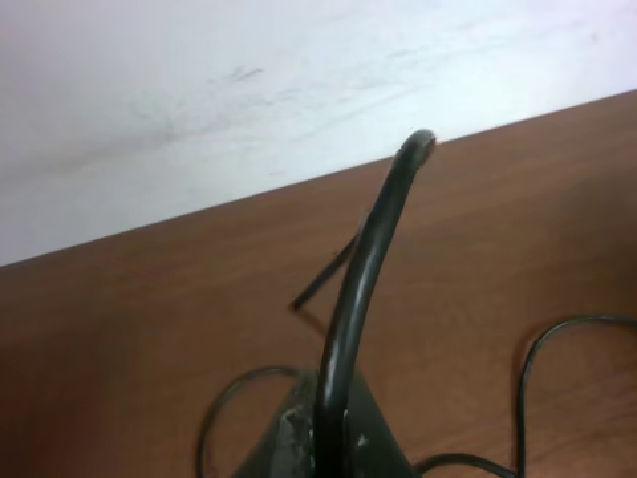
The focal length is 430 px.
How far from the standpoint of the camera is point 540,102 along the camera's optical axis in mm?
609

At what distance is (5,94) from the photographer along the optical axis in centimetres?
49.2

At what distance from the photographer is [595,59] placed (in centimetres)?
57.4

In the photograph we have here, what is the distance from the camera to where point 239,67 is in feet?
1.674

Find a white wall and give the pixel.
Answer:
(178, 93)

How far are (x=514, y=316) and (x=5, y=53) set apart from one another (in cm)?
59.0

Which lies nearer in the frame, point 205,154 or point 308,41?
point 308,41

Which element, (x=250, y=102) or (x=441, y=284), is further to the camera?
(x=250, y=102)

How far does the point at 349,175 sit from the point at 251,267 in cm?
19.7

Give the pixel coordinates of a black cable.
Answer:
(372, 252)

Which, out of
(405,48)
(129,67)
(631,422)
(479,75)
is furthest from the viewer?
(479,75)

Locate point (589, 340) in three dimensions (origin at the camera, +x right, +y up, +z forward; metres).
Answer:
(0.248, -0.093, 0.380)

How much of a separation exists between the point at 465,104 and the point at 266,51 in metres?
0.281

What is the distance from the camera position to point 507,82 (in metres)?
0.579

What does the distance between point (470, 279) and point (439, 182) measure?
0.545 feet

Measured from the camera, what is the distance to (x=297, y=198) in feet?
2.003

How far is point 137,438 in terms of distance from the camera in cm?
41.5

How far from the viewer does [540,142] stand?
58.1 cm

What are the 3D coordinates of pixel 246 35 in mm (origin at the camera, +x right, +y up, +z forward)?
(-81, 230, 488)
